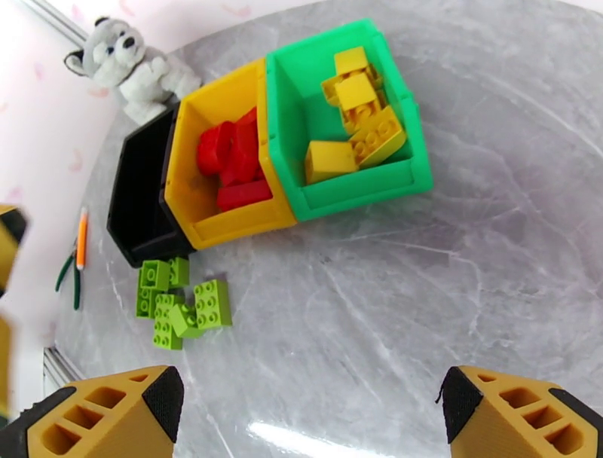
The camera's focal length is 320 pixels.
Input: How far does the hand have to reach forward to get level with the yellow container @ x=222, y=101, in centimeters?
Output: 32.1
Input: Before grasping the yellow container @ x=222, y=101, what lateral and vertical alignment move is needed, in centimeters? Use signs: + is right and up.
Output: -10.5, 6.3
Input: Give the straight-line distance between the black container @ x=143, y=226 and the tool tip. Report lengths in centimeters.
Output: 37.7
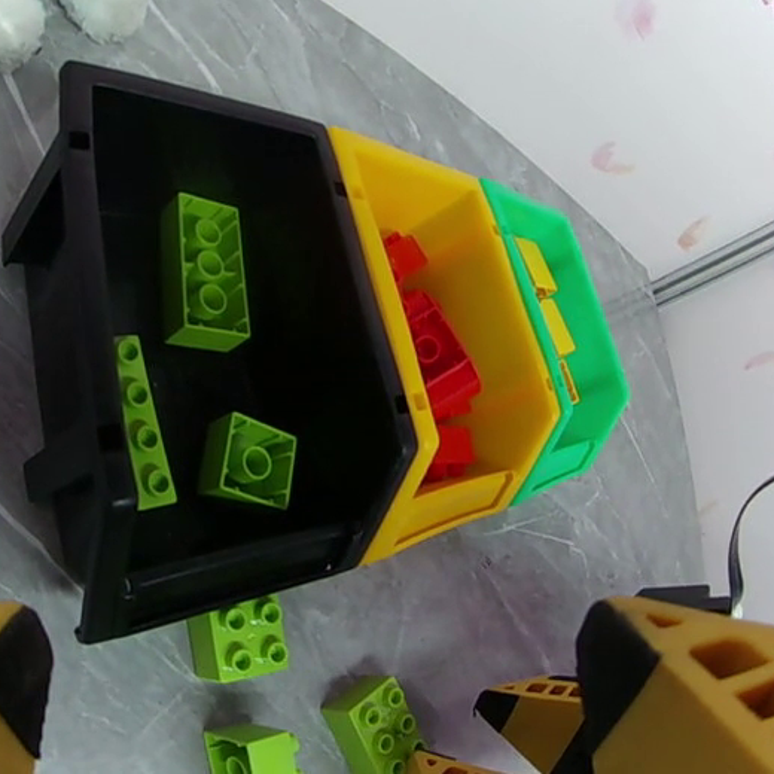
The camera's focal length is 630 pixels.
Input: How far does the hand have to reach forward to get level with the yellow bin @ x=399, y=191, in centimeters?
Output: 24.9
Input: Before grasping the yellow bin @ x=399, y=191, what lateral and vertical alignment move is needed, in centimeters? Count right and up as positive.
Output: 4.1, 0.7
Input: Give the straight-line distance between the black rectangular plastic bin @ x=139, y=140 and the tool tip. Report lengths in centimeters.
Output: 19.0
